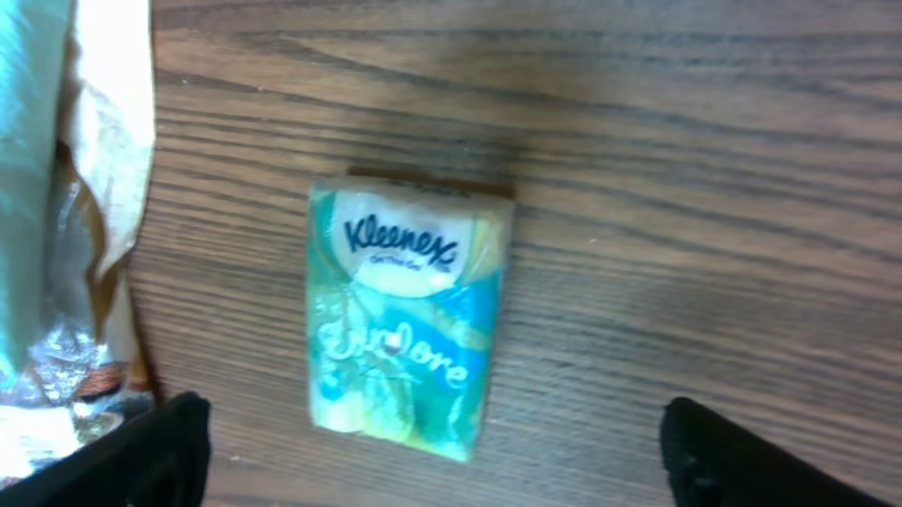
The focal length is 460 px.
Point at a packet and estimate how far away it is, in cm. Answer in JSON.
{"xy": [409, 240], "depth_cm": 11.2}
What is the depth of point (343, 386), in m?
0.131
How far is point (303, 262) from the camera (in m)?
0.152
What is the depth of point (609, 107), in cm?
12.0
